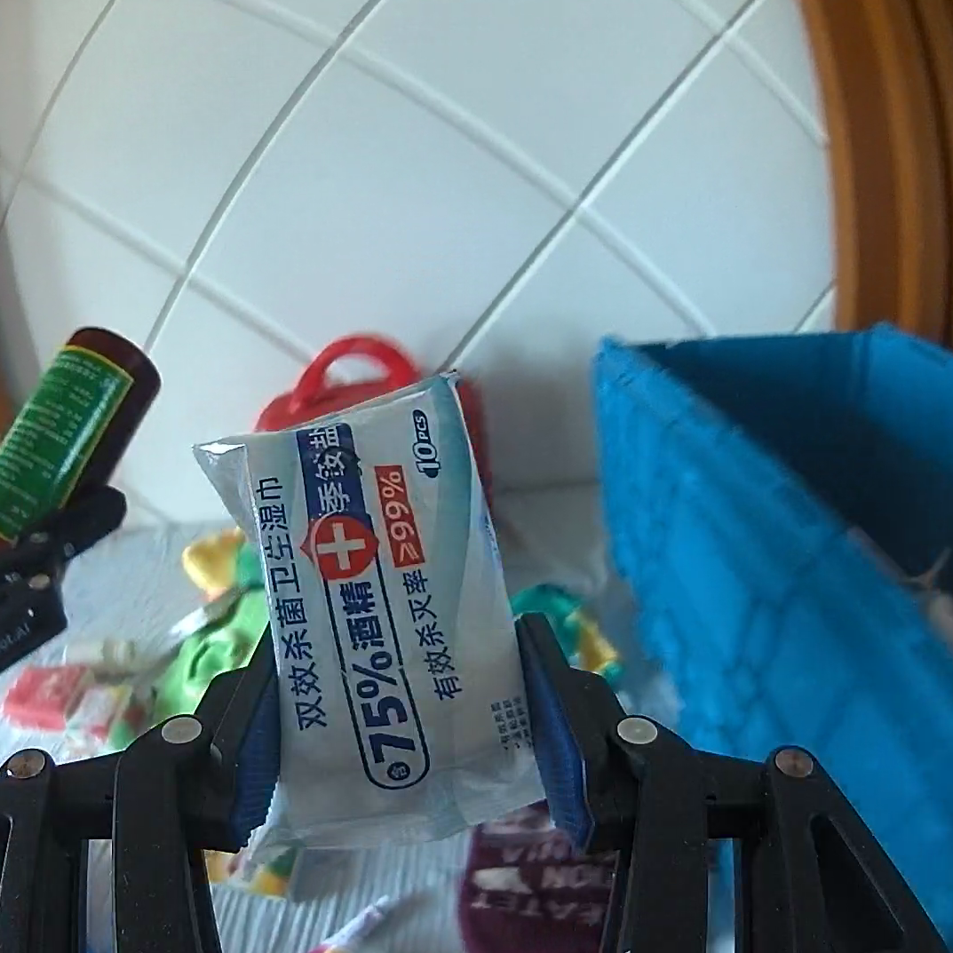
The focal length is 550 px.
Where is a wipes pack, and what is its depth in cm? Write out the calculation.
Pixel: (377, 613)
Opposite edges: (272, 639), (506, 595)
Size in pixels = √((506 - 272)² + (639 - 595)²) = 238 px
True size ≈ 4.7 cm
Distance = focal length × true size / size in pixels = 550 × 4.7 / 238 = 10.9 cm
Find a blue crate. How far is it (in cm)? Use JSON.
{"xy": [821, 586], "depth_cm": 17.6}
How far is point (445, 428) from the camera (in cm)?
12.2
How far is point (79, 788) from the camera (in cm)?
6.2
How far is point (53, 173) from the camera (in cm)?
67.1
